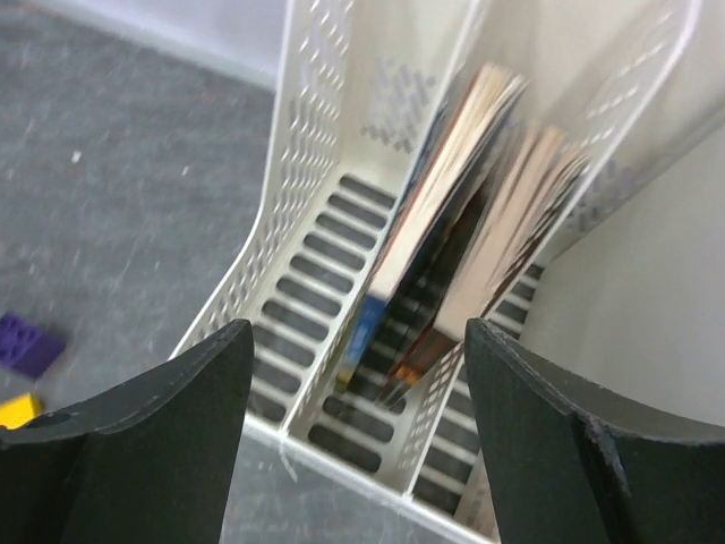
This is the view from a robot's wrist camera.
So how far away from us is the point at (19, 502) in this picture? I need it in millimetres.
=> It's 53 millimetres away.
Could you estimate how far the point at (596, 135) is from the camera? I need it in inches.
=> It's roughly 10.2 inches from the lens.
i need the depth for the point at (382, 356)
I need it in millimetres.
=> Roughly 394 millimetres from the viewpoint.
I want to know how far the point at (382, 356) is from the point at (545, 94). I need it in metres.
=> Somewhere around 0.224 metres.
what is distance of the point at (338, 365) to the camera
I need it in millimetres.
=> That's 388 millimetres.
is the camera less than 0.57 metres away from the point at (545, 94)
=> yes
